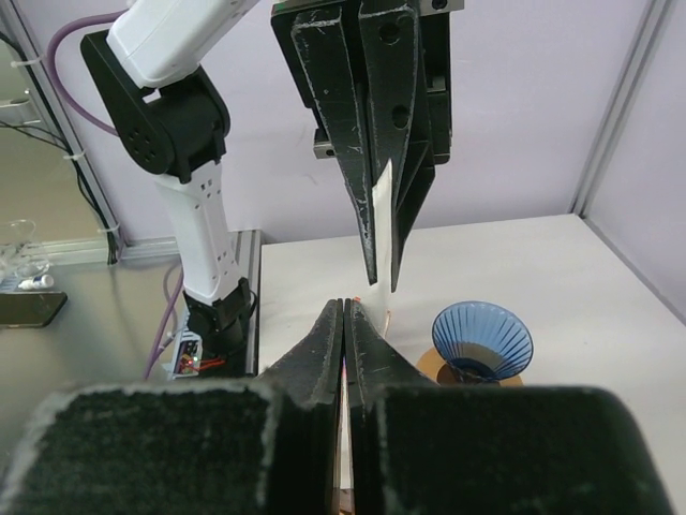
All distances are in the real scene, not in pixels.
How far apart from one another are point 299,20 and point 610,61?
2.717ft

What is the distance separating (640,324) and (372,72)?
2.401 ft

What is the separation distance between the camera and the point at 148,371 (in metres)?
0.637

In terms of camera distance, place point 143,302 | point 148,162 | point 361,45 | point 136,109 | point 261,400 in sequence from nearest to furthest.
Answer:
point 261,400 < point 361,45 < point 136,109 < point 148,162 < point 143,302

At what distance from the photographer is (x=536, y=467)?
0.096ft

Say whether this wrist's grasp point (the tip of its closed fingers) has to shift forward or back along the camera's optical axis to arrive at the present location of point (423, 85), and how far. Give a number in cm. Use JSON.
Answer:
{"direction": "forward", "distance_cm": 3.7}

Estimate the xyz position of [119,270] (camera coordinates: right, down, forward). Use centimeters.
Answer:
(-45.3, 2.2, 82.6)

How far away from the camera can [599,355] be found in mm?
646

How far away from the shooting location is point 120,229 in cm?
86.0

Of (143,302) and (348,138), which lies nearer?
(348,138)

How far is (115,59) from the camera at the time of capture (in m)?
0.352

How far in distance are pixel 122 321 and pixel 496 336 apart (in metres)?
0.617

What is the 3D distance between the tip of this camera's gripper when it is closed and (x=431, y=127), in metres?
0.111

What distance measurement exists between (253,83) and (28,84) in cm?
34.8

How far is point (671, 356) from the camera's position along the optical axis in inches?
25.26

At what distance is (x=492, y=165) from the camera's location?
875 millimetres

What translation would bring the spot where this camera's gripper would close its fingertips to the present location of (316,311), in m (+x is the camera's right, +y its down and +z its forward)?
(-0.053, 0.073, 0.582)

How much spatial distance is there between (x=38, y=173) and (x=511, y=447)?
3.901 feet

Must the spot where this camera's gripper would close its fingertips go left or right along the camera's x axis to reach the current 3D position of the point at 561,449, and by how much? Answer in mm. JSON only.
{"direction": "right", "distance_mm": 17}

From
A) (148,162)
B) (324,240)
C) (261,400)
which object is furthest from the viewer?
(324,240)

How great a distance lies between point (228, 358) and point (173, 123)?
0.382 meters

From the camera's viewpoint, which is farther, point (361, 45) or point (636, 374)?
point (636, 374)

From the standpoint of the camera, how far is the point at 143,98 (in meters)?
0.371

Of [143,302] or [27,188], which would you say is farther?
[27,188]

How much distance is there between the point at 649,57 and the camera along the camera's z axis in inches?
28.96

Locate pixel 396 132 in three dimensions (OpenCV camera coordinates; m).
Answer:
(0.021, -0.055, 0.181)

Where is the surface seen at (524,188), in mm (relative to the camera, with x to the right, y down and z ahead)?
(389, -157, 918)
